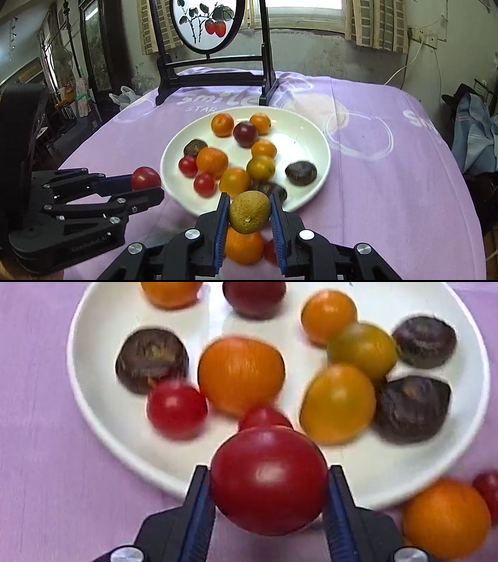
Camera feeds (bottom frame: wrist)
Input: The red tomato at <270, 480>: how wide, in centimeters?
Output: 3.0
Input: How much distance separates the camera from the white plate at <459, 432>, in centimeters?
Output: 20.2
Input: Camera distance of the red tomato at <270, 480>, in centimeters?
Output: 10.3
